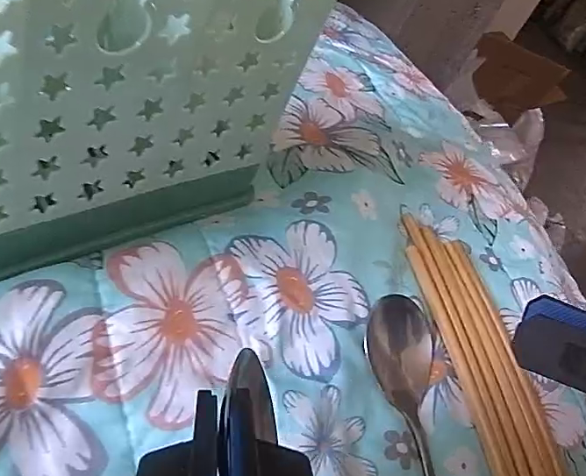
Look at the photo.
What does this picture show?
A pale green container with star-shaped holes sits on a flowered cloth, with a metal spoon, some thin wooden sticks and dark gripper parts nearby.

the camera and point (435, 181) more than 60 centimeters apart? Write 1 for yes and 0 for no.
0

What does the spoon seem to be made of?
Shiny metal

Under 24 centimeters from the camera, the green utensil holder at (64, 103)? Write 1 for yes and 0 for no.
1

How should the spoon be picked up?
Grip it by its thin handle

